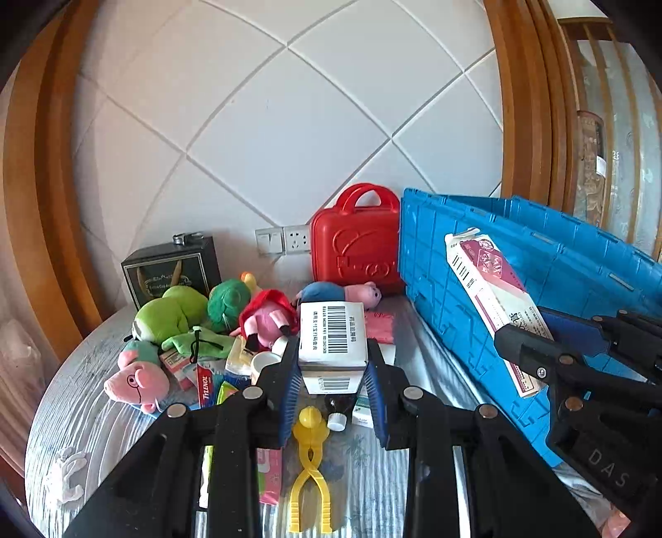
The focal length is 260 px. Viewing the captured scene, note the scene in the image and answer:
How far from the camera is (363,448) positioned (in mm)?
313

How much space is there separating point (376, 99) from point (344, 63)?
0.15 m

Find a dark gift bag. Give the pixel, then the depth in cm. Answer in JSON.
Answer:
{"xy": [172, 269], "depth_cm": 58.4}

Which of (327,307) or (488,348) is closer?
(327,307)

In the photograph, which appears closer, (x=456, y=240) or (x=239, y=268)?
(x=456, y=240)

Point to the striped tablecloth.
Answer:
(83, 414)

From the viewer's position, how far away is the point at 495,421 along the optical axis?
0.185ft

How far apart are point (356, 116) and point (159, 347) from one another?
2.507 feet

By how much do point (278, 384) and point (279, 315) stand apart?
13.12 inches

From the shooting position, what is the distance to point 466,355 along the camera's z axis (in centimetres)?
42.5

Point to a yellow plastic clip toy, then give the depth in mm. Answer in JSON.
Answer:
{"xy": [310, 455], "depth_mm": 299}

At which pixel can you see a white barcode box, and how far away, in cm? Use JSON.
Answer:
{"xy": [333, 333], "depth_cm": 10.9}

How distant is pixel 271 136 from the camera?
597 millimetres

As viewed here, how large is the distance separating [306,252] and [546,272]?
638mm

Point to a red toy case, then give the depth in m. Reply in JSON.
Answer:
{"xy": [358, 244], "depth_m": 0.598}

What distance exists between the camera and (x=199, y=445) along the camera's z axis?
0.06 m

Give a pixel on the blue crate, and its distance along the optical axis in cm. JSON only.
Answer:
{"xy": [538, 269], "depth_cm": 21.2}

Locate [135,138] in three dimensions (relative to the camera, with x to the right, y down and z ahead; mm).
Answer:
(-572, -417, 495)

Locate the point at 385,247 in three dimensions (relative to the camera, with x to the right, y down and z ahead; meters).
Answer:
(0.137, -0.081, 0.610)

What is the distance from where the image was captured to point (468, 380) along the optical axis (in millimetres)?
392

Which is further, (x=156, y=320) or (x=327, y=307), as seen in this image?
(x=156, y=320)

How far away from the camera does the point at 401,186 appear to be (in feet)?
2.37

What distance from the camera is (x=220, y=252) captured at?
70.9 cm
